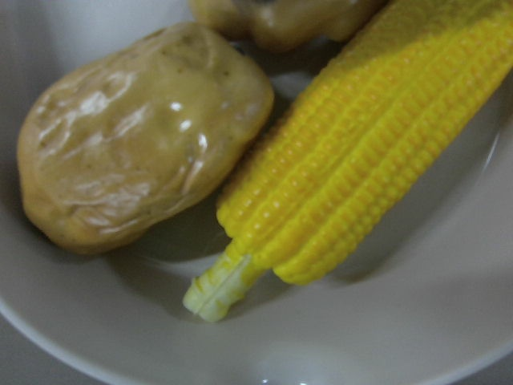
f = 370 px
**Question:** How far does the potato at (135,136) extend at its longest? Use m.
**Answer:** 0.091

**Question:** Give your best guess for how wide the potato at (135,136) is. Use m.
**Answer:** 0.057

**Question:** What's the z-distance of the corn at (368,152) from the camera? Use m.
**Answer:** 0.124

